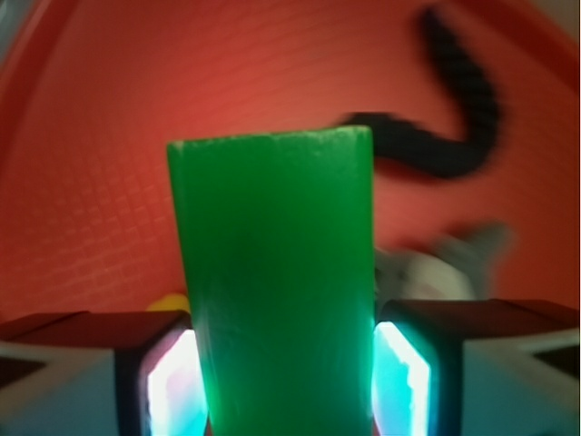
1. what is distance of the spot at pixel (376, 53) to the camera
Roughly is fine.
15 cm
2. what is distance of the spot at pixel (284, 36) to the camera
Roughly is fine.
15 cm
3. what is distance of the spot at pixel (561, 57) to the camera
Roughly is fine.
14 cm
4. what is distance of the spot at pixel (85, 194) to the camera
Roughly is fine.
16 cm
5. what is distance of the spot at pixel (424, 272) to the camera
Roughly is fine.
12 cm
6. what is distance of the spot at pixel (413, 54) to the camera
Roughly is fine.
15 cm
